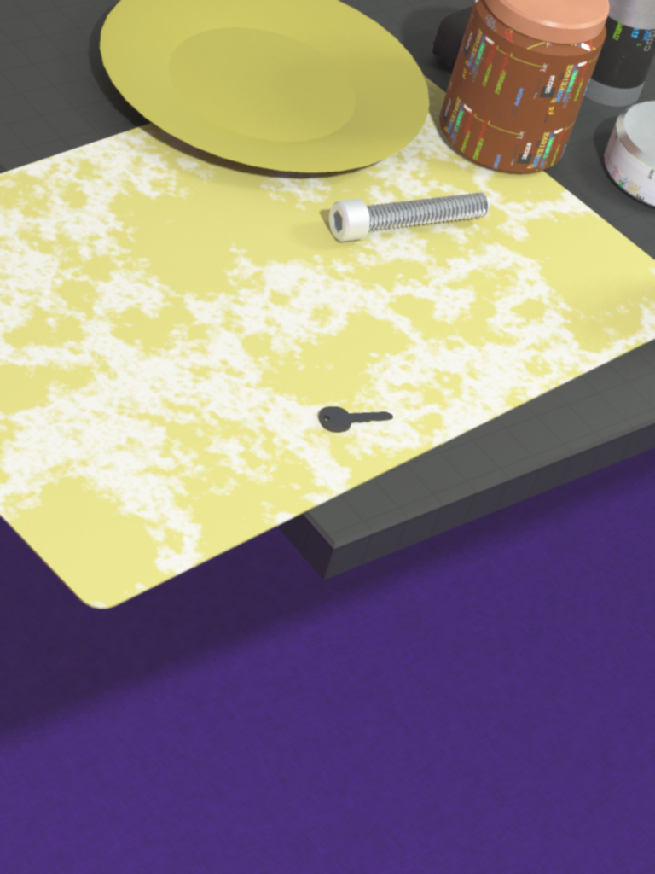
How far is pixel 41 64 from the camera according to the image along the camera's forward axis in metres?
1.491

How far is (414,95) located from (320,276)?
0.200 meters

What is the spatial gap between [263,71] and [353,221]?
176 mm

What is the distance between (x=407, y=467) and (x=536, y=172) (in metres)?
0.317

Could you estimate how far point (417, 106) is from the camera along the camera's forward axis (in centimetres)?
152.3

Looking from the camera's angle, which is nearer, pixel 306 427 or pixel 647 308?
pixel 306 427

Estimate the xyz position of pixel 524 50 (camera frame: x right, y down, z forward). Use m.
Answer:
(0.123, -0.242, 1.448)

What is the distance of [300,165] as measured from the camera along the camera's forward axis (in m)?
1.447

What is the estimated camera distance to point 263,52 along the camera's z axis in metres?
1.548

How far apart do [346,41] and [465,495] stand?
16.47 inches

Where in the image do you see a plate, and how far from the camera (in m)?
[268,79], 1.526 m

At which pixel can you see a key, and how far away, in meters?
(345, 419), 1.301 meters

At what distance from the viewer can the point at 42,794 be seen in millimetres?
2198

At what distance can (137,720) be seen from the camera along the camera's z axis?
2289 millimetres

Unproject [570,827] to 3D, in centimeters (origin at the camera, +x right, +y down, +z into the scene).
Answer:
(24.4, 39.0, 231.4)

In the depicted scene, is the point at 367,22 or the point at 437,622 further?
the point at 437,622

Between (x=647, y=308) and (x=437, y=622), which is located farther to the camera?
(x=437, y=622)

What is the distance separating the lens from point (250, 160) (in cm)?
143.8

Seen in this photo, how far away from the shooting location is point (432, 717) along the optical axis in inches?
93.67
